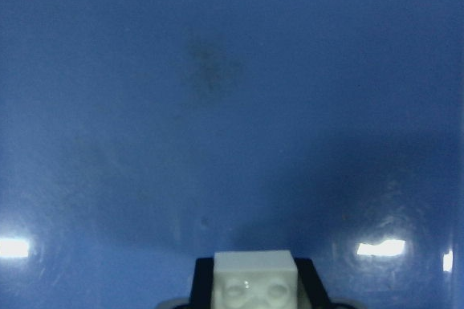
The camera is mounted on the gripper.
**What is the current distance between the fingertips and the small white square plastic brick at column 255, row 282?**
31 millimetres

